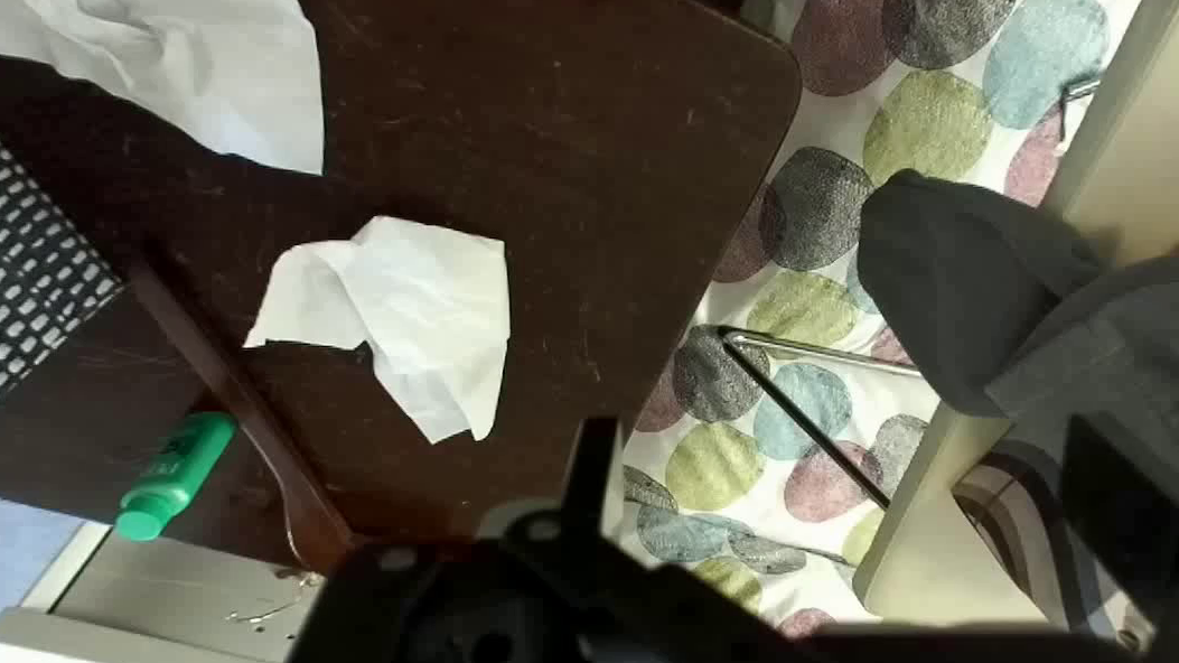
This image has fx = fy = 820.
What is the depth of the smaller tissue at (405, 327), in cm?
46.6
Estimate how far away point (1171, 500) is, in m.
0.126
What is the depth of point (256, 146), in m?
0.454
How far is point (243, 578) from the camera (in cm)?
115.8
